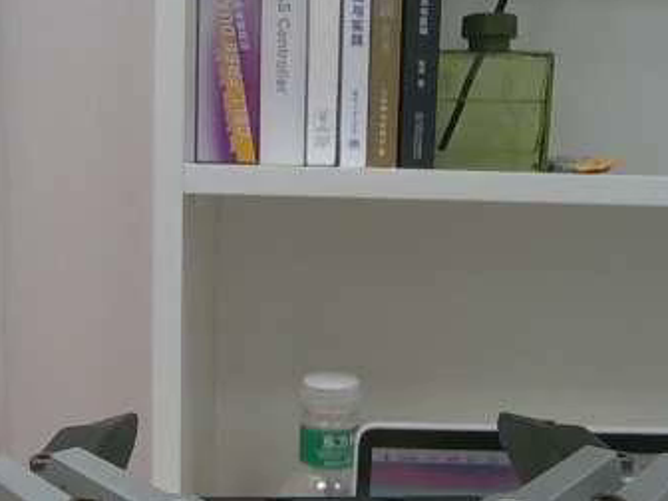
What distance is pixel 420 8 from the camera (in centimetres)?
51.8

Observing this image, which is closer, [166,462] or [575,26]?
[166,462]

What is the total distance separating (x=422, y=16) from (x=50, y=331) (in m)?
0.449

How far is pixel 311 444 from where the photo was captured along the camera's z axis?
20.55 inches

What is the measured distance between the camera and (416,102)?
52.4 centimetres

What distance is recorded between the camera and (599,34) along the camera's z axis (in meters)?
0.714

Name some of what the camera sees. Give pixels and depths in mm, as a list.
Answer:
- small bottle (331, 436): 518 mm

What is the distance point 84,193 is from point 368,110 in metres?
0.319

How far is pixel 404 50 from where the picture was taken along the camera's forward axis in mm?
522

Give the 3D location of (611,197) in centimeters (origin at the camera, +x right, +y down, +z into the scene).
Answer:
(16.8, -3.2, 48.6)

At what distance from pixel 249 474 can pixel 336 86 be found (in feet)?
1.305

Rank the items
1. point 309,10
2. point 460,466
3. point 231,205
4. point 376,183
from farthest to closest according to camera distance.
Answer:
point 231,205 > point 309,10 > point 376,183 > point 460,466

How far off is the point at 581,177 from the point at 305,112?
0.591 feet

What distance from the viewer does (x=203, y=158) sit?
1.731 ft

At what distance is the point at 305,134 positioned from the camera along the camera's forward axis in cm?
52.5

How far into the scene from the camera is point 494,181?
1.578 feet

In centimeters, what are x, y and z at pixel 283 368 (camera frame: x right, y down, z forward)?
(-4.8, 11.0, 72.9)

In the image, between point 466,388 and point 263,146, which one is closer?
point 263,146
